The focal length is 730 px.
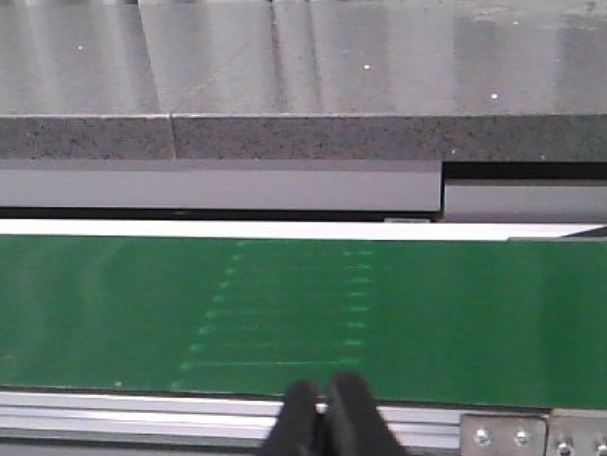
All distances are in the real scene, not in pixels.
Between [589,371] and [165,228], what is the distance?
1.330 ft

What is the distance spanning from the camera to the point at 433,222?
23.68 inches

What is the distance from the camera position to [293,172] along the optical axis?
1.975 ft

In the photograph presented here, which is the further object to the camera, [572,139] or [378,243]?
[572,139]

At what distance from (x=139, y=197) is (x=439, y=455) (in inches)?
16.10

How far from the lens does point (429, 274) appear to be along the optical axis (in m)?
0.39

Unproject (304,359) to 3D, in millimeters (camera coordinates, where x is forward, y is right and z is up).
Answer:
(327, 0, -59)

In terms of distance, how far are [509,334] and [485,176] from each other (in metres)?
0.27

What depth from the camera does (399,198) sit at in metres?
0.60

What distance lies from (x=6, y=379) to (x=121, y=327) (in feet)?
0.18

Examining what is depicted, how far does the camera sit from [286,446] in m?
0.09

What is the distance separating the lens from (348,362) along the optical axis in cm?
32.2

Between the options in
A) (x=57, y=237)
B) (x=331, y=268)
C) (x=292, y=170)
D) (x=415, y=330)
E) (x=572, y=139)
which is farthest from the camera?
(x=292, y=170)

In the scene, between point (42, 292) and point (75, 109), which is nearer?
point (42, 292)

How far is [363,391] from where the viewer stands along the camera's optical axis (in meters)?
0.10

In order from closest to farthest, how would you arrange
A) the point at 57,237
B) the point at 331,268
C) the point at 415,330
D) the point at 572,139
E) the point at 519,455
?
the point at 519,455 < the point at 415,330 < the point at 331,268 < the point at 57,237 < the point at 572,139

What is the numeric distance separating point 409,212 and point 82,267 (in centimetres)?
28.1

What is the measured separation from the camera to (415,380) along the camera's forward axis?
12.05 inches

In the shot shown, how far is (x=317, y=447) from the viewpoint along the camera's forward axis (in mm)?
91

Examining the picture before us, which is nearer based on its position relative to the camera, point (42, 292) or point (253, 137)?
point (42, 292)

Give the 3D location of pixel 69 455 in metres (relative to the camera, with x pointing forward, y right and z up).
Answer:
(0.388, -0.122, -0.119)

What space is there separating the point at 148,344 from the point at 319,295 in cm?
8.9

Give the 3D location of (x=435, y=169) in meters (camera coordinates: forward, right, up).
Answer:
(0.580, 0.106, 0.047)
